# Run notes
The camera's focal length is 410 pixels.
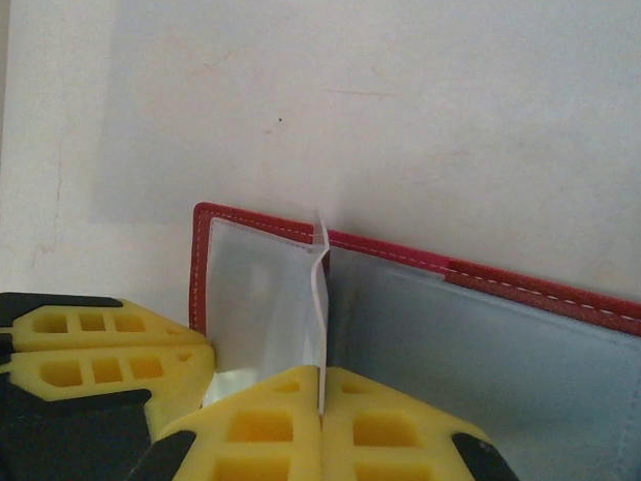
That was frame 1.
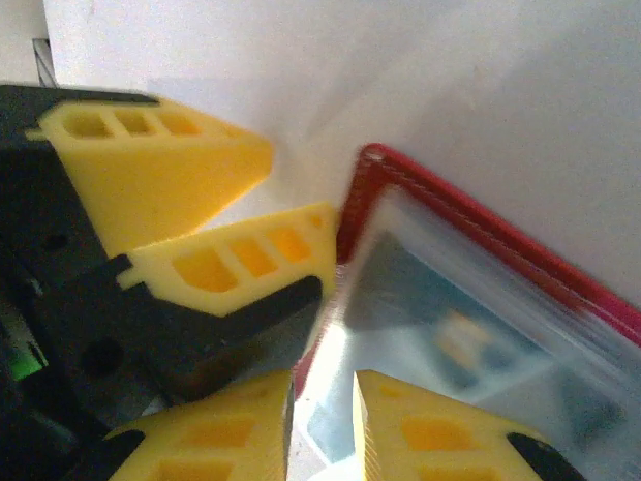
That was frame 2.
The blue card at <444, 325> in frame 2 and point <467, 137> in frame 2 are 43 mm apart.
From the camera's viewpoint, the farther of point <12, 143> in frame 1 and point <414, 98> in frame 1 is point <12, 143> in frame 1.
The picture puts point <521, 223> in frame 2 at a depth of 78 mm.
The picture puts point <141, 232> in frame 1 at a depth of 211 mm.
